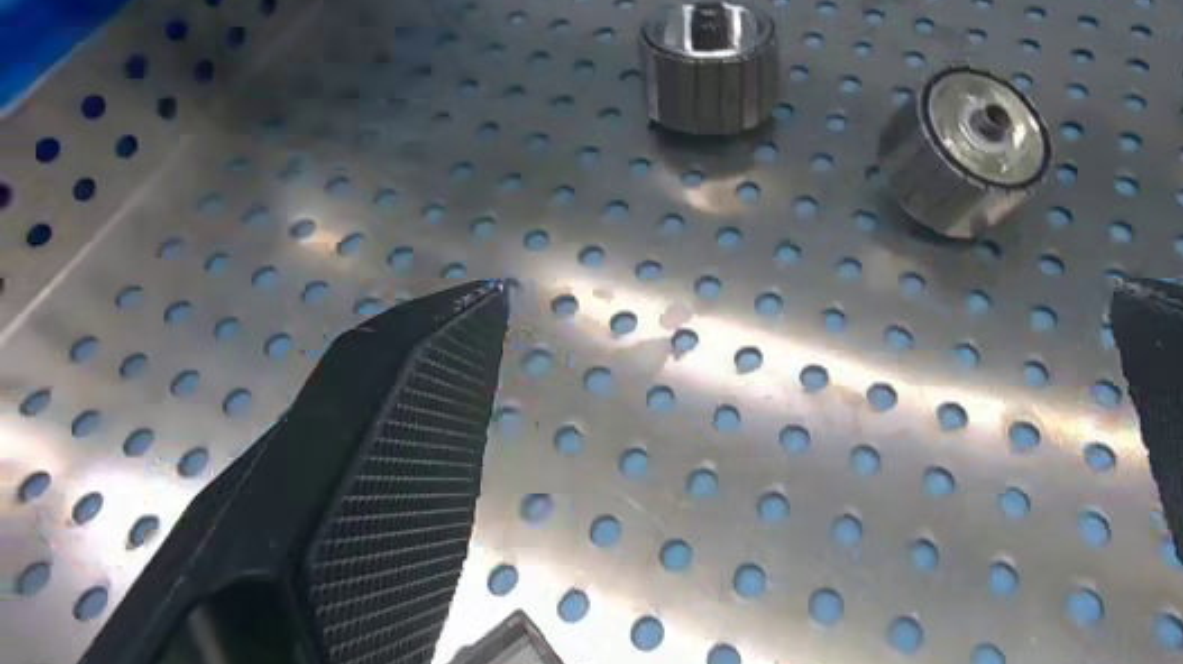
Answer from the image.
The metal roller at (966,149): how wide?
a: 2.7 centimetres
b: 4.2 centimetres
b
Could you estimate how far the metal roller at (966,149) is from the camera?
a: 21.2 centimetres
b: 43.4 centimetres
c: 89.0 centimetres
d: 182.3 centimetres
a
